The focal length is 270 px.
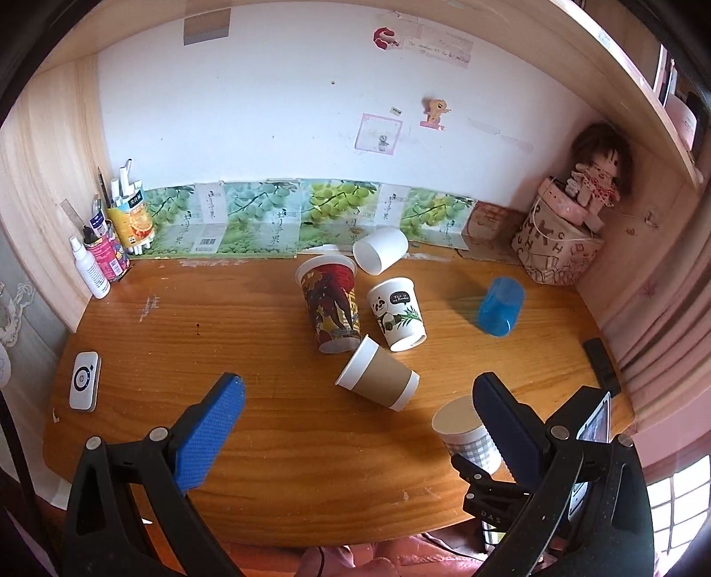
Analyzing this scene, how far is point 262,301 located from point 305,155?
0.27 meters

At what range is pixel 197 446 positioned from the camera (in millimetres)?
68

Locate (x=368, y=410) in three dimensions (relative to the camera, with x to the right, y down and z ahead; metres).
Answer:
(0.014, 0.142, 0.319)

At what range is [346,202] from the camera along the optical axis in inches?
20.41

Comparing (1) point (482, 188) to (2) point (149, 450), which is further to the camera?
(1) point (482, 188)

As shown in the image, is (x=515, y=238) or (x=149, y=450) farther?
(x=515, y=238)

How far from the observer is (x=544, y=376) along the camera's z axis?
14.96 inches

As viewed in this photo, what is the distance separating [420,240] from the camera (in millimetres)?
560

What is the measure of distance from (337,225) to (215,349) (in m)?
0.34

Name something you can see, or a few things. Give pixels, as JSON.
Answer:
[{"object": "black remote", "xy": [602, 369]}, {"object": "spray bottle", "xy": [90, 271]}, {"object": "doll", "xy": [595, 171]}]

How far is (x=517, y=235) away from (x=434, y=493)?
0.60 m

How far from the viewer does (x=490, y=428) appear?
0.09 metres

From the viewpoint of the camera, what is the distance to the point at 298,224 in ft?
1.76

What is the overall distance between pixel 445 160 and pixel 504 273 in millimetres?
276

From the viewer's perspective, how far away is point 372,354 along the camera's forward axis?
11.75 inches

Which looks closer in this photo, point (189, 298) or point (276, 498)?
point (276, 498)

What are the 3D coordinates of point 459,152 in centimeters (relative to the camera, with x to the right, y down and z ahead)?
(19.8, -27.8, 44.4)

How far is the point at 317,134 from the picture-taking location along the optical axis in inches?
15.91
